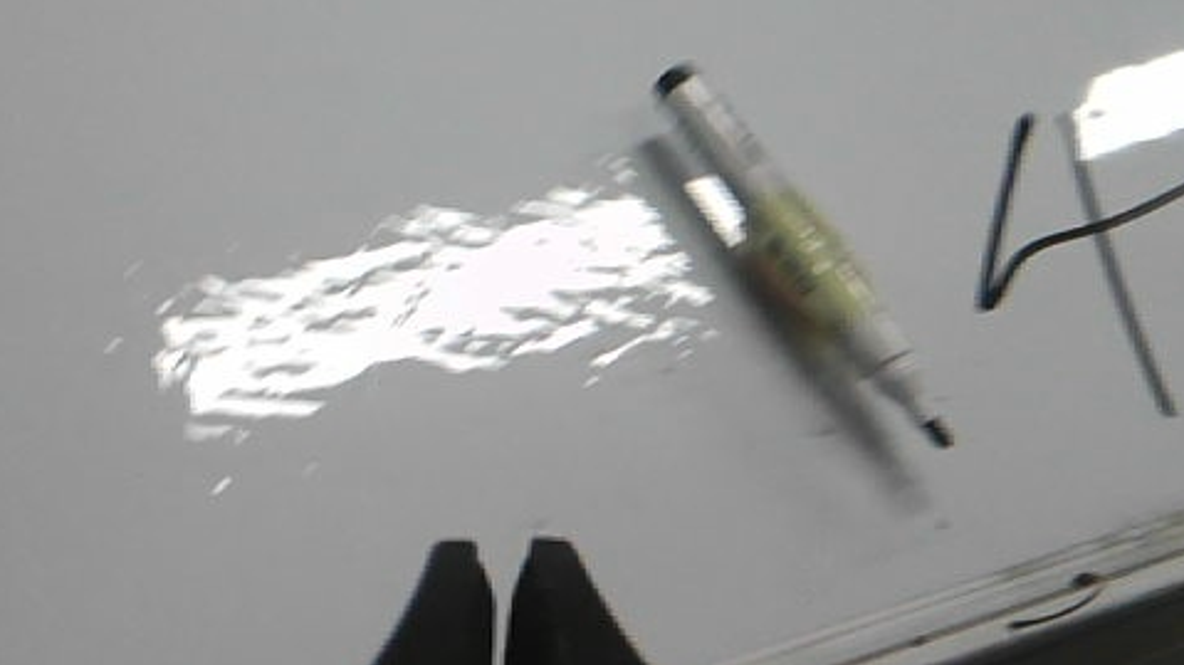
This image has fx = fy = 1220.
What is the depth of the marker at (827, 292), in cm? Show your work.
Physical size ≈ 12.6 cm
Endpoints: (655, 91), (953, 438)
Size in the image = √((953 - 655)² + (438 - 91)²) = 457 px
Depth = focal length · physical size / size in the image = 1220 · 12.6 / 457 = 33.6 cm
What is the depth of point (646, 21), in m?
0.390
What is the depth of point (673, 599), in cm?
29.6
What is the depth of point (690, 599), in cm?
29.7
